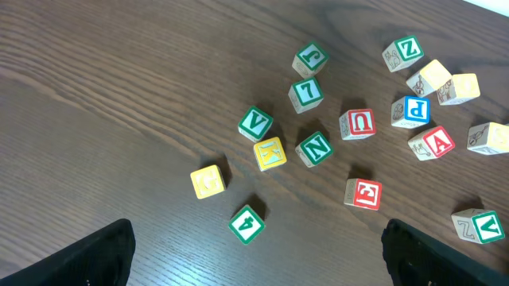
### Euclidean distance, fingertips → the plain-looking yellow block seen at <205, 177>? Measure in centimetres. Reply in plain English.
The gap from the gripper tips to the plain-looking yellow block seen at <205, 177> is around 19.4 centimetres.

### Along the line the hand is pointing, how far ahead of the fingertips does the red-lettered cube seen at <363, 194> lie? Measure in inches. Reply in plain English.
The remaining forward travel before the fingers are even with the red-lettered cube seen at <363, 194> is 6.3 inches.

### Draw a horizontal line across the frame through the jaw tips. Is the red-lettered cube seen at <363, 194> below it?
No.

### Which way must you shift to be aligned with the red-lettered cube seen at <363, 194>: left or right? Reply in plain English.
The red-lettered cube seen at <363, 194> is positioned to the gripper's right.

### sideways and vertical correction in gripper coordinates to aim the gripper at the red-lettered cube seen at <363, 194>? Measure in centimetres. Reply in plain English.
In the gripper's own frame, pointing the fingers straight at the red-lettered cube seen at <363, 194> calls for a shift of 11.8 centimetres right and 10.3 centimetres down.

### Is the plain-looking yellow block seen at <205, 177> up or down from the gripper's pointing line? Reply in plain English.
In gripper coordinates, pointing straight at the plain-looking yellow block seen at <205, 177> requires the gripper to move down.

